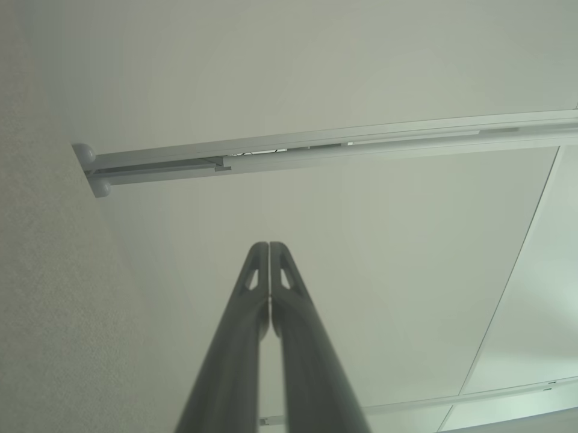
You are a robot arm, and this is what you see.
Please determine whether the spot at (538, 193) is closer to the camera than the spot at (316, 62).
no

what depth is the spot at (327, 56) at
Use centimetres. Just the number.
54.8

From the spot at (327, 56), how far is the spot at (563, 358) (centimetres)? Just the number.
156.3

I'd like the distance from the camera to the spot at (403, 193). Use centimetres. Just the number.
72.7

